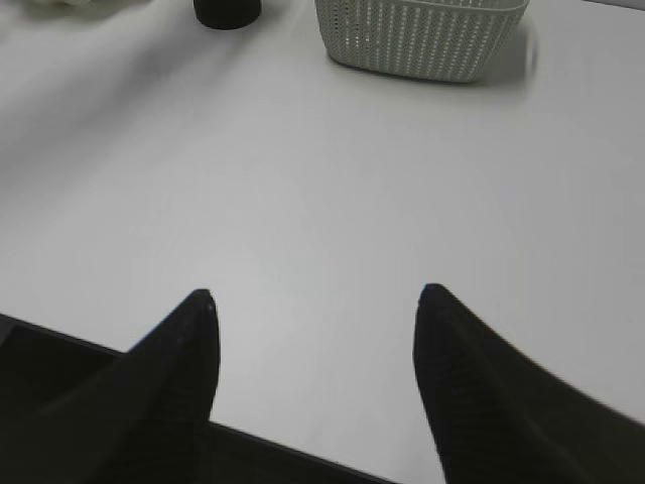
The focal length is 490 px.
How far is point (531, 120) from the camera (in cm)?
48.2
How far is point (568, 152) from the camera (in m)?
0.457
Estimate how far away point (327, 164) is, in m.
0.447
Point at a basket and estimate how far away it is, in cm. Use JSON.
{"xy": [419, 35], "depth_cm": 46.5}
